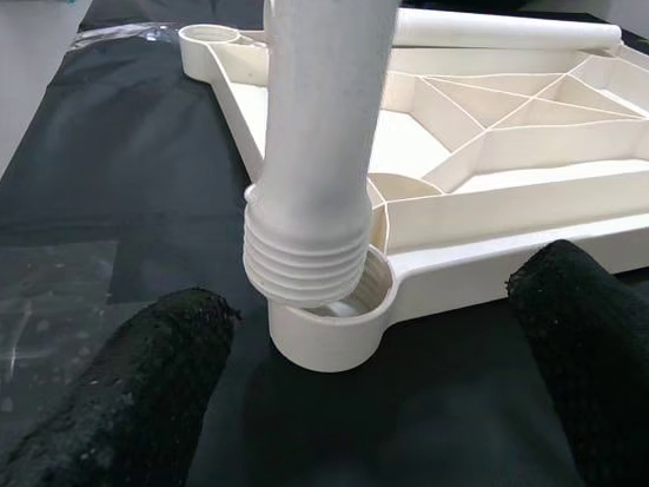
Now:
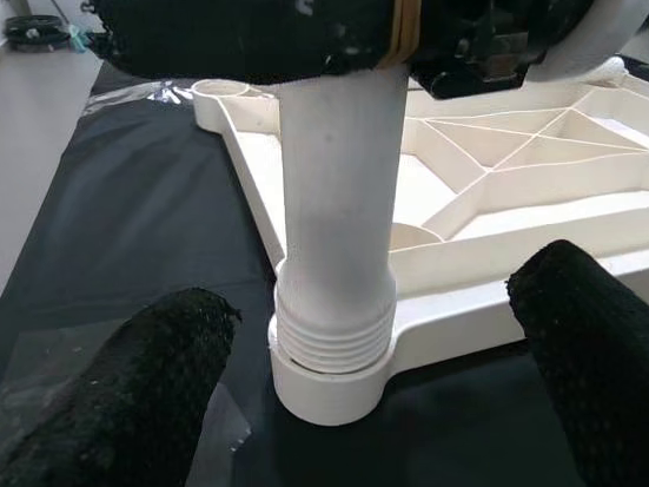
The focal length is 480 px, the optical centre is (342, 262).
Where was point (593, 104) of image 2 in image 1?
[589, 71]
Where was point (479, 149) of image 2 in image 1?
[475, 105]
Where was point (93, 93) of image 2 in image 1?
[81, 29]
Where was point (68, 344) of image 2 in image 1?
[50, 263]
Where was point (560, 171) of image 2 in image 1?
[554, 130]
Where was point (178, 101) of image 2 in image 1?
[168, 41]
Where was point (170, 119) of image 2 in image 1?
[159, 59]
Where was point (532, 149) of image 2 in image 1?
[530, 110]
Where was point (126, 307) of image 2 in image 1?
[111, 231]
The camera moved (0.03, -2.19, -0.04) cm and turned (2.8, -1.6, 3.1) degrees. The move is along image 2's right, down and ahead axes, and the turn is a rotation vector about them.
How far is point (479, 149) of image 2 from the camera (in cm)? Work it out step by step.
Same point in image 1: (475, 105)
Lens distortion: small
Corrected for the turn = (475, 105) rotated by (-2.8, 1.6, -3.1) degrees = (479, 122)
Disparity in y = 122 - 149 = -27 px
Pixels from centre = 122 - 262 = -140 px
Depth = (focal length · move down - pixels from centre · move ahead) / disparity = (480 · (-2.19) - (-140) · (-0.04)) / (-27) = (-1051.2 - 5.6) / (-27) = -1056.8 / (-27) = 39.1 cm
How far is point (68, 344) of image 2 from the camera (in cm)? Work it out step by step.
Same point in image 1: (50, 263)
Lens distortion: small
Corrected for the turn = (50, 263) rotated by (-2.8, 1.6, -3.1) degrees = (69, 301)
Disparity in y = 301 - 344 = -43 px
Pixels from centre = 301 - 262 = 39 px
Depth = (focal length · move down - pixels from centre · move ahead) / disparity = (480 · (-2.19) - 39 · (-0.04)) / (-43) = (-1051.2 - (-1.56)) / (-43) = -1049.64 / (-43) = 24.4 cm
